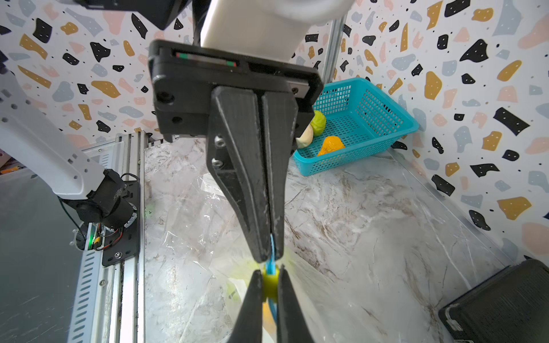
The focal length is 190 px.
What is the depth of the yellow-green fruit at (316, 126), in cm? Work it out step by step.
Actual size ≈ 6.7 cm
Edge pixels: (314, 135), (321, 113)
Size in the image = √((321 − 314)² + (135 − 113)²) = 23 px
Distance from the camera = focal length × actual size ÷ size in the image = 190 × 6.7 ÷ 23 = 55.3 cm
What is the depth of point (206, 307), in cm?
36.5
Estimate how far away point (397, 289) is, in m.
0.376
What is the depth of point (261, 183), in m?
0.094
